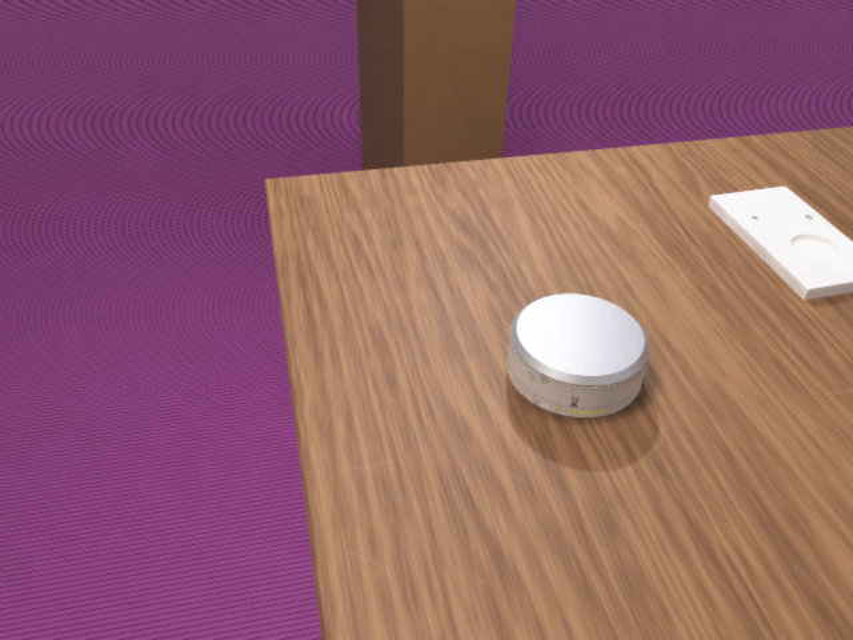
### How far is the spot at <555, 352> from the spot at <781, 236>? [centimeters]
26.3 centimeters

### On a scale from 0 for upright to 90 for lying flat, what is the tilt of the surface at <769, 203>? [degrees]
90 deg

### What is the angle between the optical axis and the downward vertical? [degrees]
51 deg

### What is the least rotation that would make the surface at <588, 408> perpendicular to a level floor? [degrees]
0 deg

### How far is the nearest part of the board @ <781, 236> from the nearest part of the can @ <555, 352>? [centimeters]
15.4 centimeters

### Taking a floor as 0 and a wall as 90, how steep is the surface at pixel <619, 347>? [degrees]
0 deg

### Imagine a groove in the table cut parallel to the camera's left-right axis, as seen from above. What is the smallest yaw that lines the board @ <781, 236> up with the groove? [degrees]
75 deg

